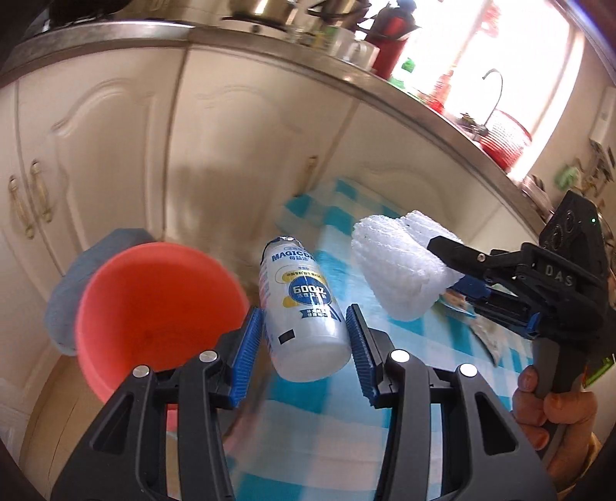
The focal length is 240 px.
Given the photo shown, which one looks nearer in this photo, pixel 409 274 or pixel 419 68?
pixel 409 274

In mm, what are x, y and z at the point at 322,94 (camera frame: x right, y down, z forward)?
(34, -307, 386)

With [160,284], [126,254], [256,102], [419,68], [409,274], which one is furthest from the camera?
[419,68]

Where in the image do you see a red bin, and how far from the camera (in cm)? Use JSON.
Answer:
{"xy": [154, 308], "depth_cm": 33.6}

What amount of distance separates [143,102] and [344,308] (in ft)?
1.85

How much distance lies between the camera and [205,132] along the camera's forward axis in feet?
1.60

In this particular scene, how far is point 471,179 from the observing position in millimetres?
402

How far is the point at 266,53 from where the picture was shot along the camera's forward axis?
340 millimetres

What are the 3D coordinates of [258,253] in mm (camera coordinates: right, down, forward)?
(-135, 3, 692)

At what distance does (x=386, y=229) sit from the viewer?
0.15m

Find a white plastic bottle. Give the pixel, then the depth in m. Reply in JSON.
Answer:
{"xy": [302, 308], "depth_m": 0.106}

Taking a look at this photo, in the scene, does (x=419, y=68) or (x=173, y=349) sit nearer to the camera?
(x=173, y=349)

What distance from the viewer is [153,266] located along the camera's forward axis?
10.95 inches

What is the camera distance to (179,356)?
366mm

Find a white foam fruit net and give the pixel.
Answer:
[400, 266]

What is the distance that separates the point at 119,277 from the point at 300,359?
10.90 inches

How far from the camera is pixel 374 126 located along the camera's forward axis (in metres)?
0.40

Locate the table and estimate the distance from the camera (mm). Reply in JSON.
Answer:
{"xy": [320, 428], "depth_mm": 132}

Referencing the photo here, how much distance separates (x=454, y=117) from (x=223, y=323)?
44.09 inches

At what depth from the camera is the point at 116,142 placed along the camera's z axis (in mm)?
342

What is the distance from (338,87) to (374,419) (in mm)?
499
